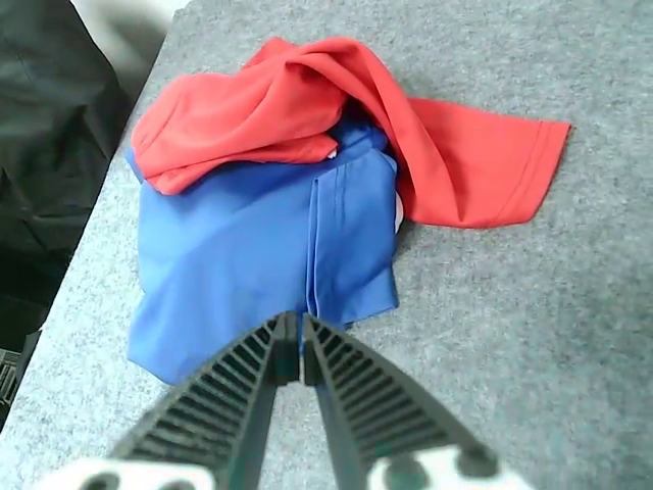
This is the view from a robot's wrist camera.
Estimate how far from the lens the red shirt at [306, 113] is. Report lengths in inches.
11.7 inches
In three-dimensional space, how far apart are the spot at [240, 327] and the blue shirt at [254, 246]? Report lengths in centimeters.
5.3 centimeters
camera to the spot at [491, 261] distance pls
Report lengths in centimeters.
30.2 centimeters
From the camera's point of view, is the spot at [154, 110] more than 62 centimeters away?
No
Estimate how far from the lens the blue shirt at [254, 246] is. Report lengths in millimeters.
297 millimeters
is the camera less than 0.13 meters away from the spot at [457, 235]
No
